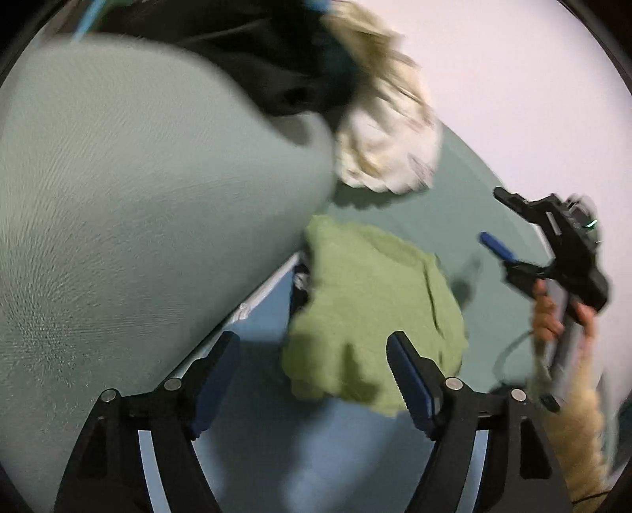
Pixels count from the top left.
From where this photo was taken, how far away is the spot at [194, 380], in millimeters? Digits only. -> 72
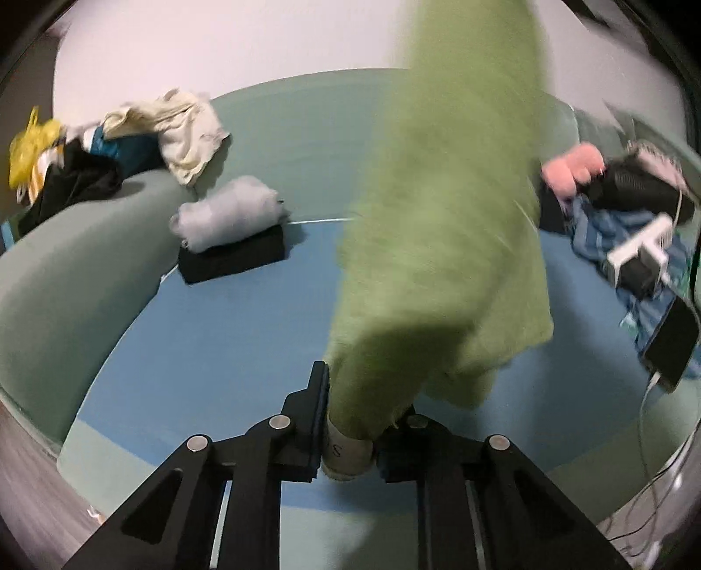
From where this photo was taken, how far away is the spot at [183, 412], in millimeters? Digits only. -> 270
